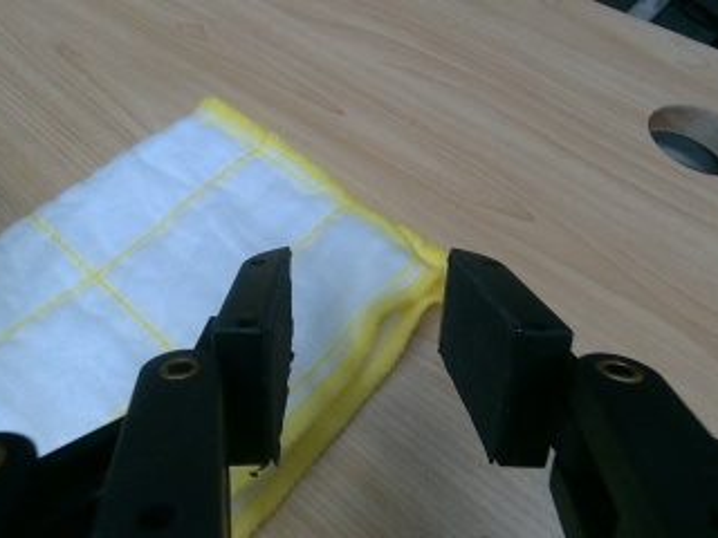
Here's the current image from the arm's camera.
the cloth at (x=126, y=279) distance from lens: 0.162 meters
